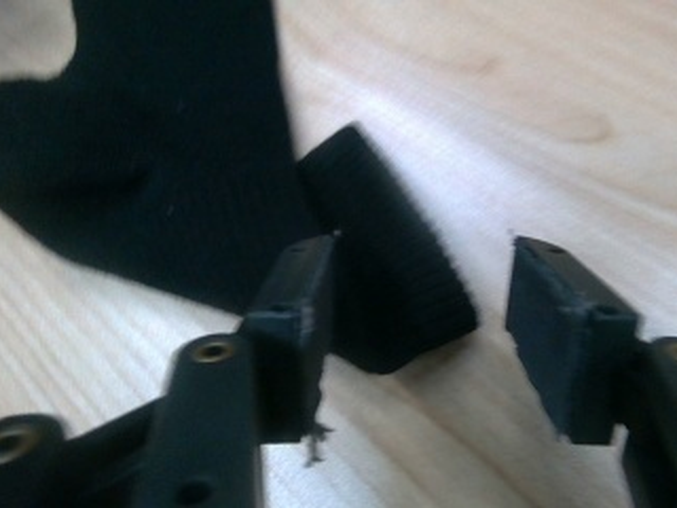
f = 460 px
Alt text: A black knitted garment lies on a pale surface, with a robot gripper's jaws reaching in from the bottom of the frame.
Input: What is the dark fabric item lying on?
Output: A light wood-grain surface
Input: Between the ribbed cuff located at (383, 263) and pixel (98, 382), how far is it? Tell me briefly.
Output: Looks like 9.4cm.
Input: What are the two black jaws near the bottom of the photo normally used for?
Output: Gripping and picking things up
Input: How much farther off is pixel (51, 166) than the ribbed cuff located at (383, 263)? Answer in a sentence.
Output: Depth difference is 4.1cm.
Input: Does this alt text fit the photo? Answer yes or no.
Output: Yes
